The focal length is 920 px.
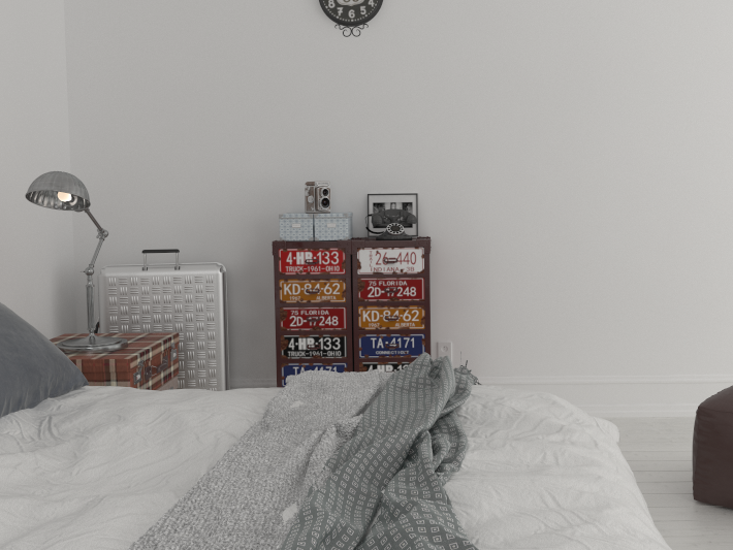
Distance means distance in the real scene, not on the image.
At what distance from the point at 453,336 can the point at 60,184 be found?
6.97ft

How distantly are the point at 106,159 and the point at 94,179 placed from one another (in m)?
0.12

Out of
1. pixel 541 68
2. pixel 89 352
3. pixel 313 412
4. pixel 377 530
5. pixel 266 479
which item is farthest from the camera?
pixel 541 68

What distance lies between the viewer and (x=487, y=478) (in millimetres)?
1962

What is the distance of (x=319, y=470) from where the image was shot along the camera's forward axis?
191 cm

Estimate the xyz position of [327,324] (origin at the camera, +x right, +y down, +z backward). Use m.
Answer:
(-0.18, 0.24, -4.42)

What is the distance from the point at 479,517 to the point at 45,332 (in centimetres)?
316

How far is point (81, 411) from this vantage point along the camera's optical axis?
2.60m

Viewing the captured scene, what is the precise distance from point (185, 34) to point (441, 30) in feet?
4.21

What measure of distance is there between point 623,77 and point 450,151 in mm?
932

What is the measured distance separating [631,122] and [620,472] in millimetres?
2668

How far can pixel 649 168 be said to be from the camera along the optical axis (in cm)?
451

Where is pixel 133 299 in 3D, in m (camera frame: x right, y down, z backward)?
(-1.11, 0.12, -4.45)

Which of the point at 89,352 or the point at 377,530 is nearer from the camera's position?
the point at 377,530

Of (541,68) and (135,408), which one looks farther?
(541,68)

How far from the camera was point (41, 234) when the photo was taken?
4.40 m

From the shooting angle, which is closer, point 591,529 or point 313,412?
point 591,529

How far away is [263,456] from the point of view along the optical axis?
2061 mm

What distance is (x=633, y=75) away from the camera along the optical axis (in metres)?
4.48

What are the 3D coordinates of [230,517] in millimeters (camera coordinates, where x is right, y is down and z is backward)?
(-244, 438, -1677)

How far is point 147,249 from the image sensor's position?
4748 millimetres

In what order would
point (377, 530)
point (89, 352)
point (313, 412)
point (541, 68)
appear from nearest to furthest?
point (377, 530)
point (313, 412)
point (89, 352)
point (541, 68)

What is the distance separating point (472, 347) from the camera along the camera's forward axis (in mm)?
4665
